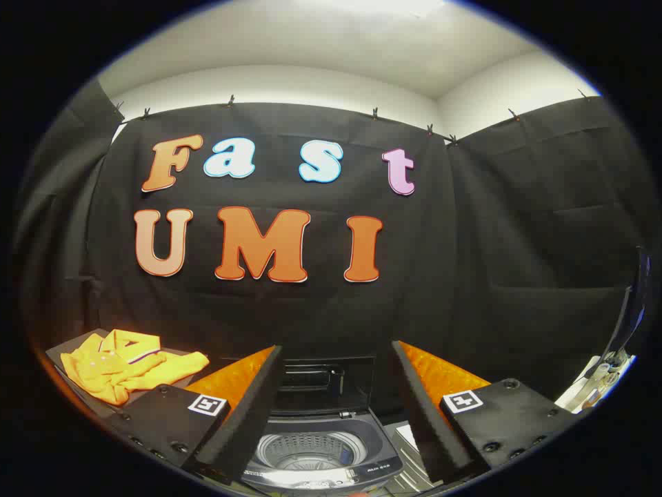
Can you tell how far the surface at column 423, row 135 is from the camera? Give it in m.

1.184 metres

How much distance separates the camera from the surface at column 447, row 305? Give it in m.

1.144 metres

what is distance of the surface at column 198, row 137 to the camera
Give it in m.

0.816 metres

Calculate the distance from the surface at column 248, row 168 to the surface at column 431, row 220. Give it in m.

0.993 metres

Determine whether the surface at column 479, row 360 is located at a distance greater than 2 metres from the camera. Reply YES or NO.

NO

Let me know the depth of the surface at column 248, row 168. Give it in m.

0.889 metres

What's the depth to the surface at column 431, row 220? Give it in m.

1.145 metres

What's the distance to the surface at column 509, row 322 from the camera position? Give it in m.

0.765 metres

